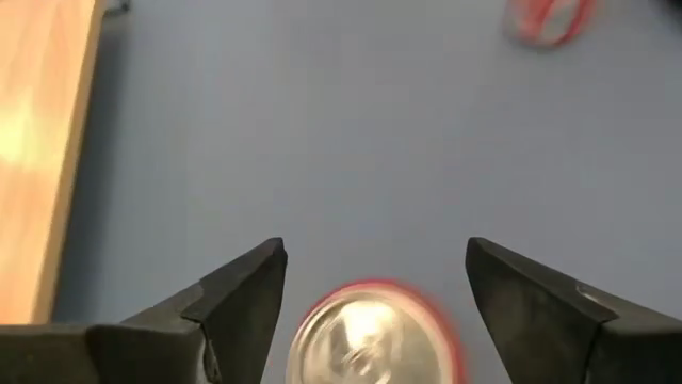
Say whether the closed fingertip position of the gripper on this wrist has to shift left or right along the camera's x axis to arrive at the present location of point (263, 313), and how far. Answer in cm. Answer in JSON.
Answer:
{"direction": "left", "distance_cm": 3.0}

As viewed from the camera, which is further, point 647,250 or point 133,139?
point 133,139

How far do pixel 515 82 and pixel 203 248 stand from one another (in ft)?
0.967

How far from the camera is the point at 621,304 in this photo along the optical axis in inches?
2.53

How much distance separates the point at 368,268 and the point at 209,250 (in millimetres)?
124

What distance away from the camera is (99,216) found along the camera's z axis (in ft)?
0.972

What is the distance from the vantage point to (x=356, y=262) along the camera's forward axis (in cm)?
24.7

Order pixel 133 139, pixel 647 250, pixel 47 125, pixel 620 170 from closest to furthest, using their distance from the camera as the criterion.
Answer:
pixel 647 250, pixel 620 170, pixel 47 125, pixel 133 139

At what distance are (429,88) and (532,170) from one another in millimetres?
112

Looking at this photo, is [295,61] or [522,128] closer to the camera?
[522,128]

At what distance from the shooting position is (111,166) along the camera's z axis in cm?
31.9

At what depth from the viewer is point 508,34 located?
1.052 ft

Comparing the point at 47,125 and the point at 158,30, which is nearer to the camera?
the point at 47,125

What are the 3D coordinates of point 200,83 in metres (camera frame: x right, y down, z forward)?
(-0.145, -0.113, 0.349)

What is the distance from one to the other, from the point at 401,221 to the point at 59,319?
269 mm

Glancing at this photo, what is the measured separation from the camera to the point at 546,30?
310 millimetres

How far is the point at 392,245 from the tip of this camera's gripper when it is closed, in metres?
0.142

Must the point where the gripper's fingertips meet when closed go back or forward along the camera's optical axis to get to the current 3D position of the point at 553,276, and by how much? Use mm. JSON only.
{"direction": "back", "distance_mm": 32}

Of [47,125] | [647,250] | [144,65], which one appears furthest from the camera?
[144,65]

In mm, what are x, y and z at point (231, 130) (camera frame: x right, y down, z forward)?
(-103, -59, 318)

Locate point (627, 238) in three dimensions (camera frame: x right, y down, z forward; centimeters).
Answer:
(19.1, 2.9, 23.0)

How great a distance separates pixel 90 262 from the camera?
0.907 ft

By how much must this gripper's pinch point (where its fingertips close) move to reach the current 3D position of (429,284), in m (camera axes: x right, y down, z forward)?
(0.048, 0.042, 0.124)

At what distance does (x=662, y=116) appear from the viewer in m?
0.264

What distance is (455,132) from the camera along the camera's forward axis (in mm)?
284

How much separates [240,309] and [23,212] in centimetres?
28.1
